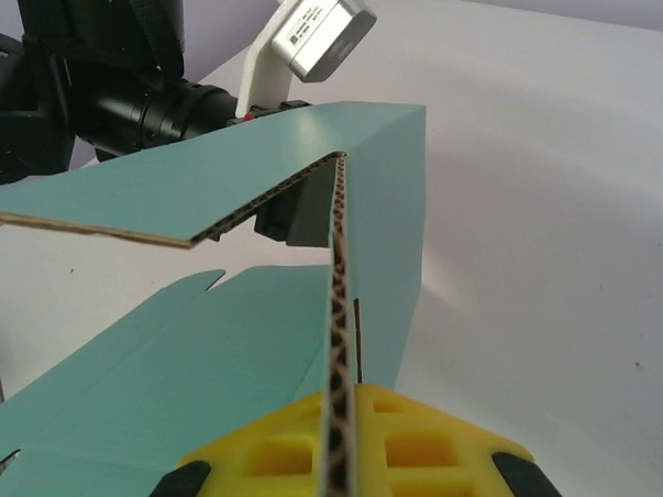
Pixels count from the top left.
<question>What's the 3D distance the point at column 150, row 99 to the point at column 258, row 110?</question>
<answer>5.4 cm</answer>
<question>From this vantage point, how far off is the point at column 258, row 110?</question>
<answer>20.1 cm</answer>
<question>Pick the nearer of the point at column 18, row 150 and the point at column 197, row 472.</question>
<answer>The point at column 197, row 472</answer>
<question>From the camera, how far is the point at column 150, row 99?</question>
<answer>20.6 cm</answer>
